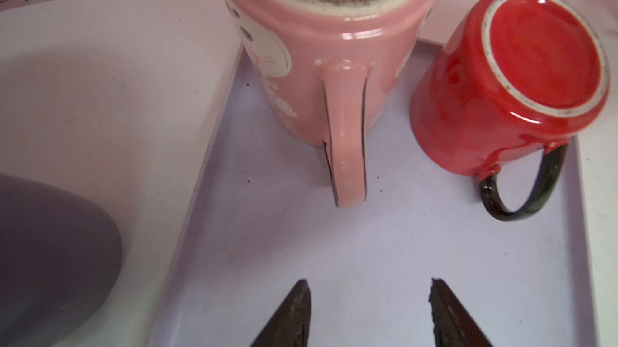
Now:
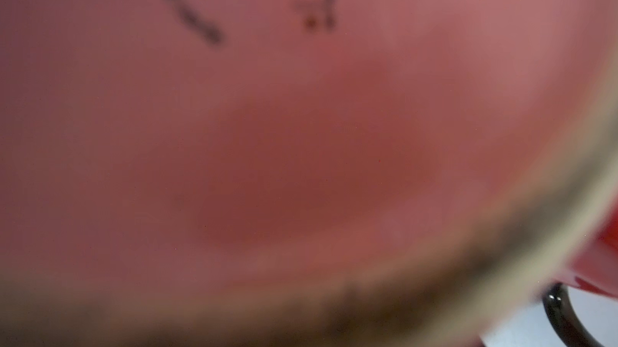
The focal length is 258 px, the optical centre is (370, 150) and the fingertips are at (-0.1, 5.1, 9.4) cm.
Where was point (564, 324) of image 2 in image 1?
[491, 202]
